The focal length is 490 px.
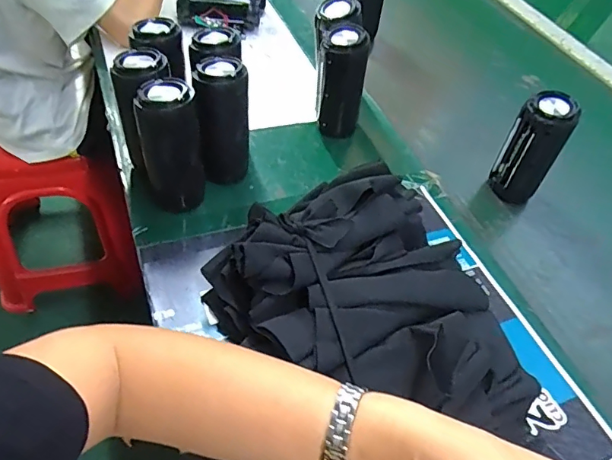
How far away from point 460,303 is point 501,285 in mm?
136

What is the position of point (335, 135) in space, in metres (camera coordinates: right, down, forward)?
(0.042, -0.133, 0.691)

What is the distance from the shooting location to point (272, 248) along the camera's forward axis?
43.3 cm

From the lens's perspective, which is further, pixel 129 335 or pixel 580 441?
pixel 580 441

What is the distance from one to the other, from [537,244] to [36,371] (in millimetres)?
578

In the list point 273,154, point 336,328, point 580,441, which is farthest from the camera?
point 273,154

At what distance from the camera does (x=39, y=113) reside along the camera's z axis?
86.4cm

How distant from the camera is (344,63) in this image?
60.4 cm

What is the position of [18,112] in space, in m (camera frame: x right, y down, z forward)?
(-0.515, -0.211, 0.847)

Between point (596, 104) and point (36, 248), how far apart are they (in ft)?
4.484

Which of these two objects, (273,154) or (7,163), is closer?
(273,154)

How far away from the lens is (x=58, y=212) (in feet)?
4.512

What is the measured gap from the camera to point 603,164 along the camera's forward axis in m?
0.769

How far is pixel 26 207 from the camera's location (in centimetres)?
132.5

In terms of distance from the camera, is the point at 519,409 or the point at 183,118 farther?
the point at 183,118

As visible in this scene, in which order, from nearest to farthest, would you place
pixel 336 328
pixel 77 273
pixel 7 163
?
pixel 336 328 < pixel 7 163 < pixel 77 273

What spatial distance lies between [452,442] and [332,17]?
1.762 ft

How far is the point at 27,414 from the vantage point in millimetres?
214

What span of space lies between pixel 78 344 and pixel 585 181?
72.1 cm

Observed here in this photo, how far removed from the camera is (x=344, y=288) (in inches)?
17.02

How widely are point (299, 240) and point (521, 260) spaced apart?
0.306 metres

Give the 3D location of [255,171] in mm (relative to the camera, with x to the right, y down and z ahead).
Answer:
(-65, -75, 620)

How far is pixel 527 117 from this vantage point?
58.3cm
